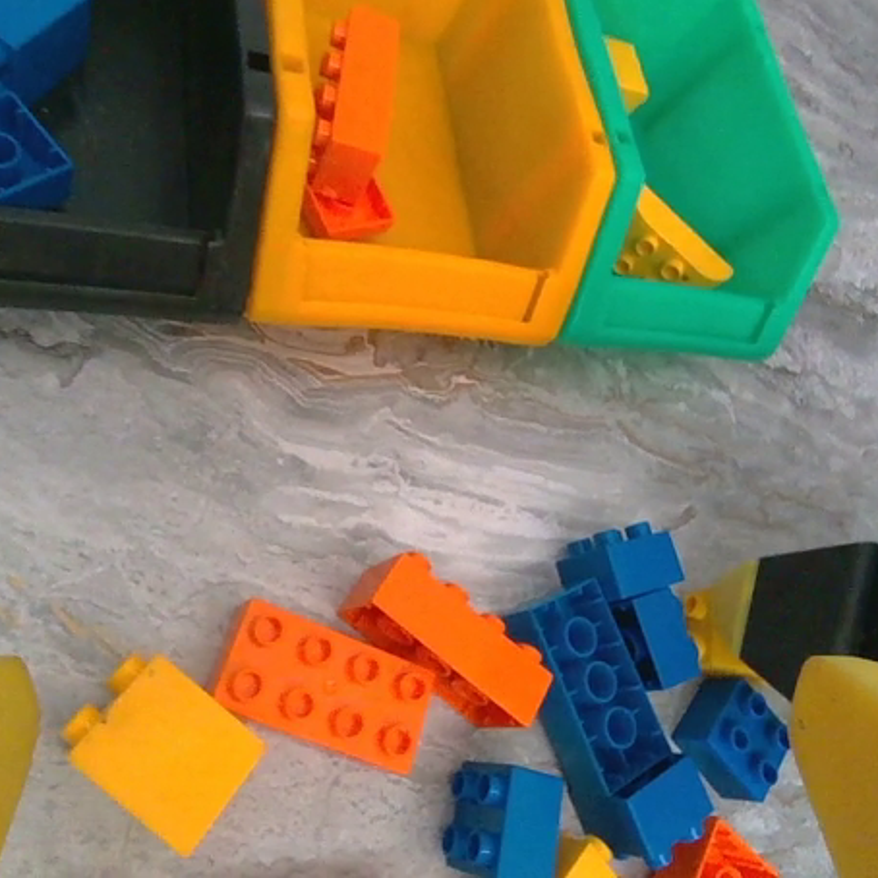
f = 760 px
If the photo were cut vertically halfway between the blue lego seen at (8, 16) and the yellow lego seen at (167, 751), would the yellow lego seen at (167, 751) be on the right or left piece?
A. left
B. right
B. right
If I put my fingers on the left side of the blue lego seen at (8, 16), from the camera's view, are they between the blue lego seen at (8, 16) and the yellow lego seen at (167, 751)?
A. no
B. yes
A. no
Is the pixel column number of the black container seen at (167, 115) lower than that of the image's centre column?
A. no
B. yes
B. yes
